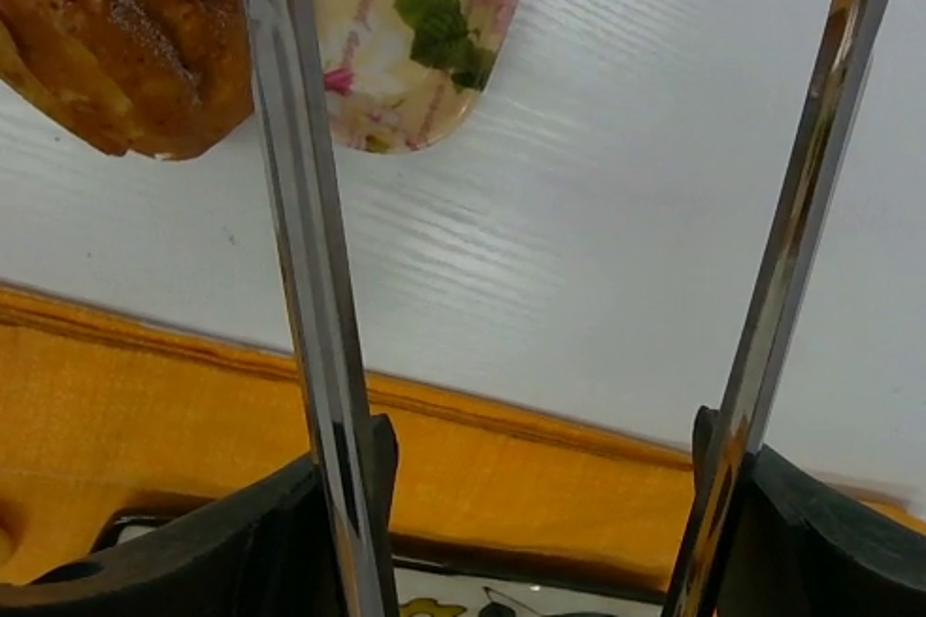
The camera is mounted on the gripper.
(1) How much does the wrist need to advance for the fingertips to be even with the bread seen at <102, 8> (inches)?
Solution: Roughly 1.4 inches
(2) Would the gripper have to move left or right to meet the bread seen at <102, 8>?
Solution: Left
